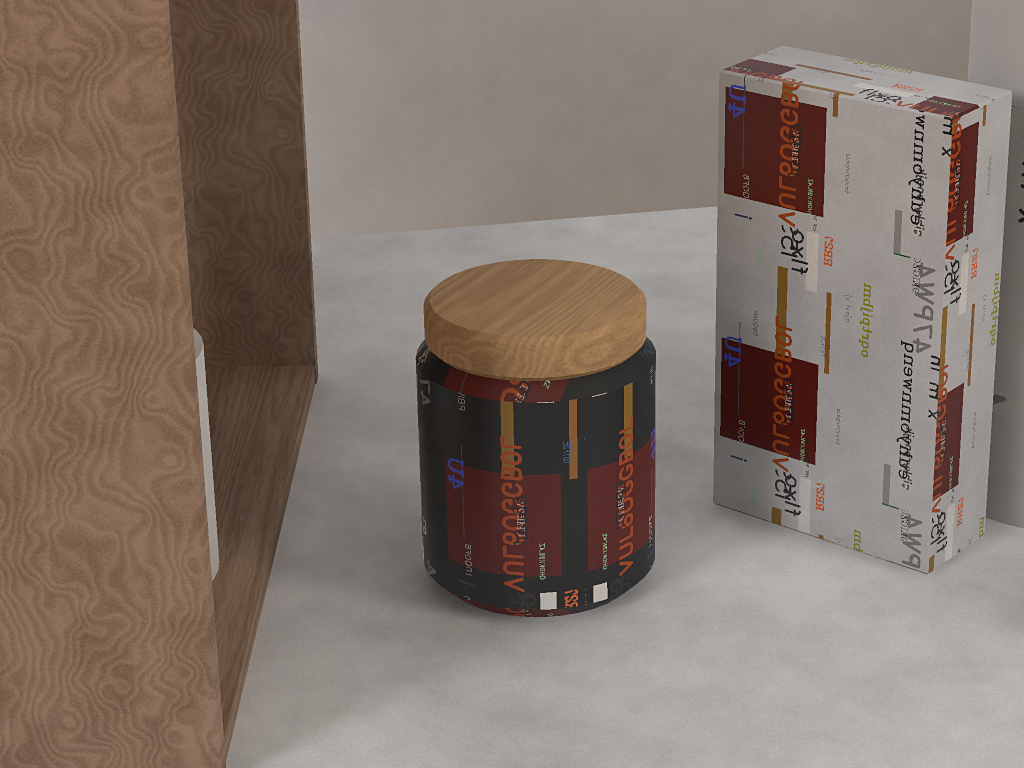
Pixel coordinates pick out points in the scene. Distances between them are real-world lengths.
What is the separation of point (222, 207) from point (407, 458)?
125 millimetres

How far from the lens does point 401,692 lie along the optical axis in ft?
2.561

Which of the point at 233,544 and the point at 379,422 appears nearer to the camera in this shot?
the point at 233,544

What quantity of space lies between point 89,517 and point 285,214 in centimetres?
29.1

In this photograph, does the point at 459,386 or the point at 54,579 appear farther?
the point at 459,386

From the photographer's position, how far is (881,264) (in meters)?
0.815

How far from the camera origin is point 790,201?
2.725ft

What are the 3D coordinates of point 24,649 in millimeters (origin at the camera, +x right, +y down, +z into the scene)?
(-139, 76, 719)

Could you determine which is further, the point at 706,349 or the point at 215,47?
the point at 706,349

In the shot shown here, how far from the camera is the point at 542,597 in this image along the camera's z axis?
0.813m

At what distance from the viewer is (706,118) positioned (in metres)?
1.404

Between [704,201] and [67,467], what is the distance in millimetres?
774

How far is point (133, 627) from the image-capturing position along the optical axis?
0.715 m

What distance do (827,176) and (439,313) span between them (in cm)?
13.4

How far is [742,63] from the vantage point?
0.838 meters

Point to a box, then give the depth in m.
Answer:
(858, 301), 0.826 m

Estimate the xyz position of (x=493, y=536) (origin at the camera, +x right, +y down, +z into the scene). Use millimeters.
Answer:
(-6, 49, 808)

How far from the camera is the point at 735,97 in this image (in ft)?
2.728
